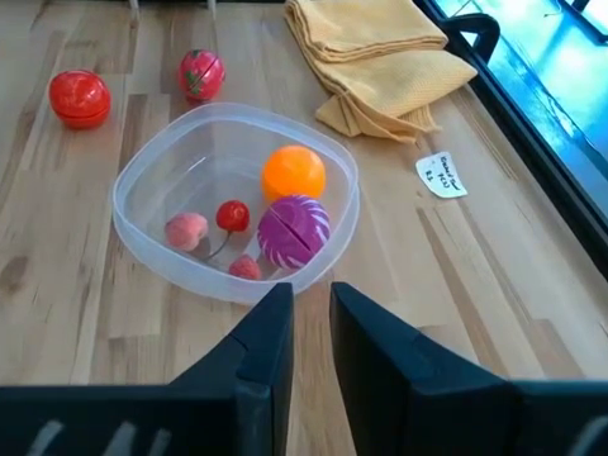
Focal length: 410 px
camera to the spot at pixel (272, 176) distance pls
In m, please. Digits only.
0.337
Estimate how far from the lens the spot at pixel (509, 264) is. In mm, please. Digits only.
363
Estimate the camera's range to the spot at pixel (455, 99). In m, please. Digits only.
0.511
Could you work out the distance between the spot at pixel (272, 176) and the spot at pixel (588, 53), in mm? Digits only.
3579
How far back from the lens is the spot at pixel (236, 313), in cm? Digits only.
29.8
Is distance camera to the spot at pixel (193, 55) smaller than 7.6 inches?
No
